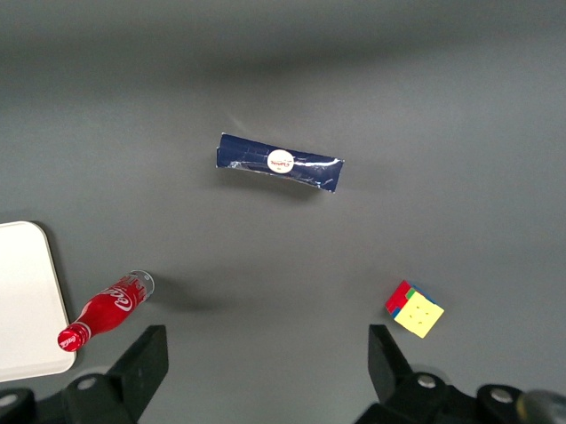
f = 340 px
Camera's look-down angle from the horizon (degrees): 82°
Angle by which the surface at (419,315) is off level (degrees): 3°
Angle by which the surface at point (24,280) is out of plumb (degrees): 90°
